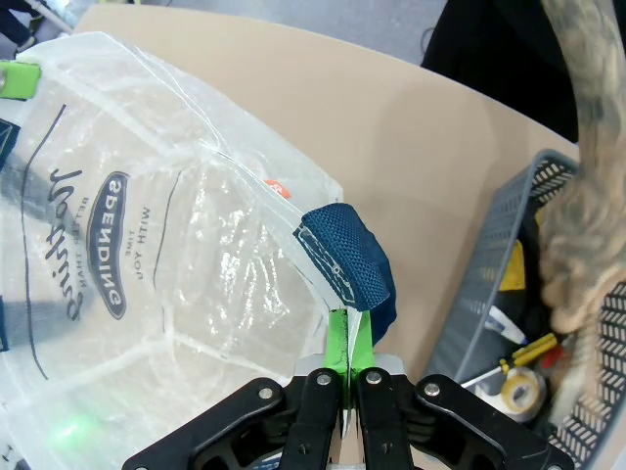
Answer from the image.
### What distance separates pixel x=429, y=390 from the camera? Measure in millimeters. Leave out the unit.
90

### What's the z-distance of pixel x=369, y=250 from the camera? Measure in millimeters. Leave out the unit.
139

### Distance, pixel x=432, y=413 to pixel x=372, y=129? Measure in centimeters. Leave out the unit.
33.6

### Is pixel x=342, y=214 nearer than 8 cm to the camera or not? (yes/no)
no

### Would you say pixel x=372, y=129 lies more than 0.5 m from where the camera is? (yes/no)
no

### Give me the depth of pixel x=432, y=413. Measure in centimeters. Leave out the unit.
8.5

